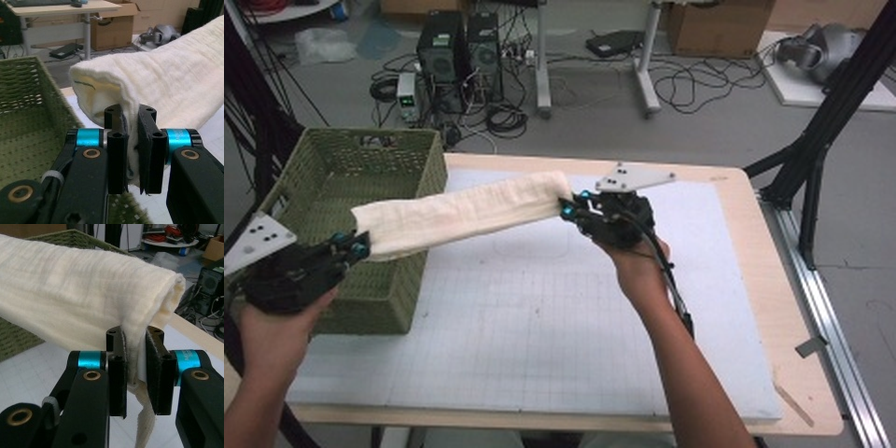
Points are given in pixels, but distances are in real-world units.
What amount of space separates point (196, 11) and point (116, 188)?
3438 mm

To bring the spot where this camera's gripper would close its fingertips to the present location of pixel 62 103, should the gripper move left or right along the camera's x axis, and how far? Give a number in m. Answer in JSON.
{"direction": "left", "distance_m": 0.073}

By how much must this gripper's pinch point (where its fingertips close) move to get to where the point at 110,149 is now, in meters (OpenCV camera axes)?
(-0.008, 0.007, -0.034)

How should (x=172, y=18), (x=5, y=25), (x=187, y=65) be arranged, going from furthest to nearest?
(x=172, y=18) → (x=5, y=25) → (x=187, y=65)

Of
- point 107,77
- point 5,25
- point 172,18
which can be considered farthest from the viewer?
point 172,18

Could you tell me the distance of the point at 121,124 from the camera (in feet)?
0.293

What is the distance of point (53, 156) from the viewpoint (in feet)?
1.102

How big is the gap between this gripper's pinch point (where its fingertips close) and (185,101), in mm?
81

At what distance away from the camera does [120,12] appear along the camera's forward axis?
2333mm

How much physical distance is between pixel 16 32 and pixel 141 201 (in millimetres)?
2761

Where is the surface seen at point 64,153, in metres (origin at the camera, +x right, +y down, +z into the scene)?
(-0.018, 0.016, 0.077)

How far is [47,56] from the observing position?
2.310 metres

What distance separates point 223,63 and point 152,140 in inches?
7.09

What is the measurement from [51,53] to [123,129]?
2.389 meters

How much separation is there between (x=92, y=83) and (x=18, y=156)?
262 mm

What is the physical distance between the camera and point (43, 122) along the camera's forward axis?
40.3 centimetres

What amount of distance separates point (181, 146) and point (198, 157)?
1.3 cm

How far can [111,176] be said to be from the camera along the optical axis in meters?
0.082

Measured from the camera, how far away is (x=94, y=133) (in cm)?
8.6

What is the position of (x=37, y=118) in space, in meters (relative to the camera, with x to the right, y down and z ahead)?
(-0.153, 0.013, 0.413)

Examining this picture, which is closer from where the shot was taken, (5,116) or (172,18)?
(5,116)

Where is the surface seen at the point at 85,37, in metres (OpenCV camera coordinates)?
(-0.263, -0.730, 1.986)

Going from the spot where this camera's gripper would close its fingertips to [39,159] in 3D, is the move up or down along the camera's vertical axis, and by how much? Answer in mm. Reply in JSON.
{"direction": "down", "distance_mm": 70}

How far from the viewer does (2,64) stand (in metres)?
0.364

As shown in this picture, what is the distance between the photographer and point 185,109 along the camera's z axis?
6.59 inches

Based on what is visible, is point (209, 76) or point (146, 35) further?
point (146, 35)

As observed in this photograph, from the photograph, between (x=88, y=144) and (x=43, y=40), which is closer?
(x=88, y=144)
